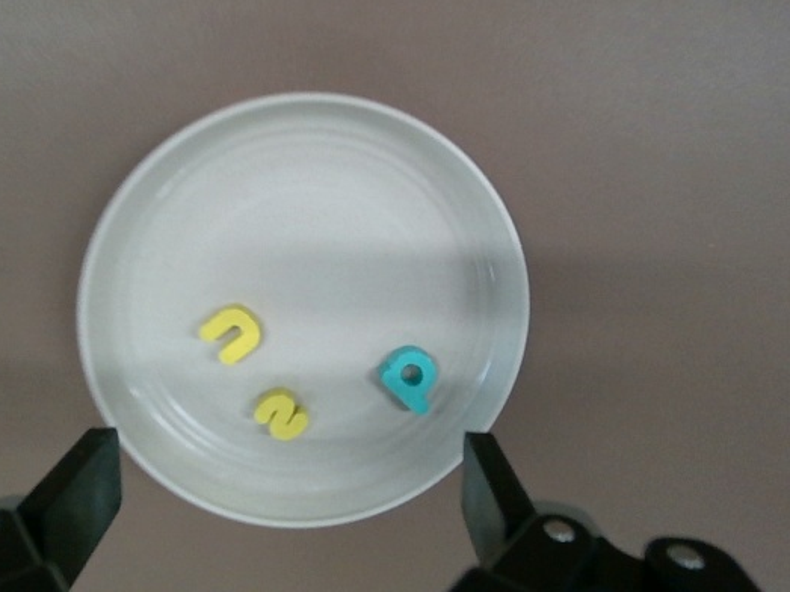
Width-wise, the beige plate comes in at 7.8 inches.
